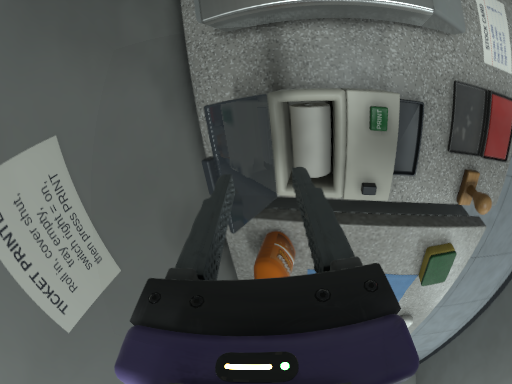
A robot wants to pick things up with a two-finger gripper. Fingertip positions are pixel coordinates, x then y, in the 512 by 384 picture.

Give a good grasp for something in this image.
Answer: [[469, 218], [486, 176]]

